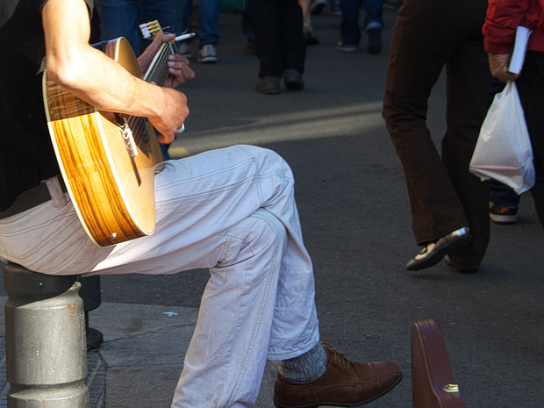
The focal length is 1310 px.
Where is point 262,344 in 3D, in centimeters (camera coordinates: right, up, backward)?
(-2, -35, -329)

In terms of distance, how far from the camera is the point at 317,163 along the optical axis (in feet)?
24.2

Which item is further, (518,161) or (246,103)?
(246,103)

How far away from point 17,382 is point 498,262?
2998 mm

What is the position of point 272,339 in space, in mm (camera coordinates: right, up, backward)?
(0, -347, -3416)

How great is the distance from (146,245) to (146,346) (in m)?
1.26

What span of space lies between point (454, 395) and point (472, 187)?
2.74m

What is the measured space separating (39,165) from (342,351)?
71.3 inches

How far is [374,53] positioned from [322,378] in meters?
7.72

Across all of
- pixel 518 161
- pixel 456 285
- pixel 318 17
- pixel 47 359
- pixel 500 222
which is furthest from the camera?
pixel 318 17

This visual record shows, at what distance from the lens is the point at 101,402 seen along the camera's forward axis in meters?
3.92

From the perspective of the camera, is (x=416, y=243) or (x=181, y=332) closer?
(x=181, y=332)

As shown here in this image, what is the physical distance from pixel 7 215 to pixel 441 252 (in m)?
2.55

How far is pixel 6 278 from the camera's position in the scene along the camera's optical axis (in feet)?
10.5

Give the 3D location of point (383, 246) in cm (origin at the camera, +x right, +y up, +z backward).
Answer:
(50, -18, -589)

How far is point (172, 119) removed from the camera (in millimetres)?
3046

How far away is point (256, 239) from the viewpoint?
3215mm

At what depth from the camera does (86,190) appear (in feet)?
9.56

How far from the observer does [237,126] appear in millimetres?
8314

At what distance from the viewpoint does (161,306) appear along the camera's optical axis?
4.95m

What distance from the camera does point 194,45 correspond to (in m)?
10.9

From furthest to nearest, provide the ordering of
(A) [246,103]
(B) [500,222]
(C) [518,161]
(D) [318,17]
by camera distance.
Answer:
(D) [318,17] → (A) [246,103] → (B) [500,222] → (C) [518,161]

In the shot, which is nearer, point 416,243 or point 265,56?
point 416,243
